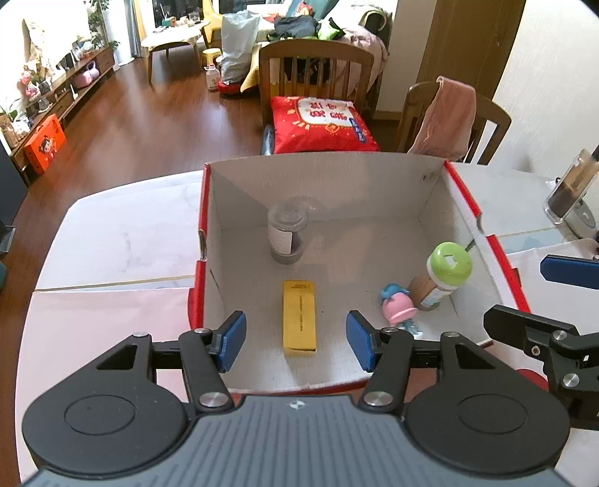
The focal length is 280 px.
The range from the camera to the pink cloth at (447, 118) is 745 millimetres.
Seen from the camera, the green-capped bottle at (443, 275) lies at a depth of 243 millimetres.
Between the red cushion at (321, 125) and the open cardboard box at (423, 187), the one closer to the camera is the open cardboard box.
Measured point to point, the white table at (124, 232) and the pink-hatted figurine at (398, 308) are 363 millimetres apart.
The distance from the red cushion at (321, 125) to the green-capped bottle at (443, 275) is 741 millimetres.
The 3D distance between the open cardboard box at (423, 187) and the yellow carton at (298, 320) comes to 227 millimetres.
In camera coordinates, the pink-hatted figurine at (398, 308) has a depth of 265 millimetres.
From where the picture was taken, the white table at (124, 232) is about 340 millimetres away.
